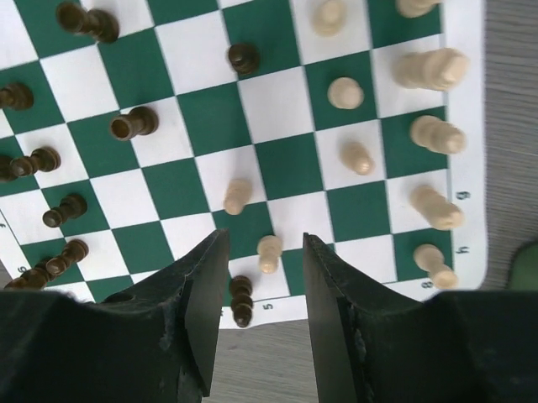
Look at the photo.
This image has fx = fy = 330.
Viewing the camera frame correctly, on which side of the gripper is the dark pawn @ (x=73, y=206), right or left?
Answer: Left.
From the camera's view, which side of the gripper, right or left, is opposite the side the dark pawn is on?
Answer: Right.
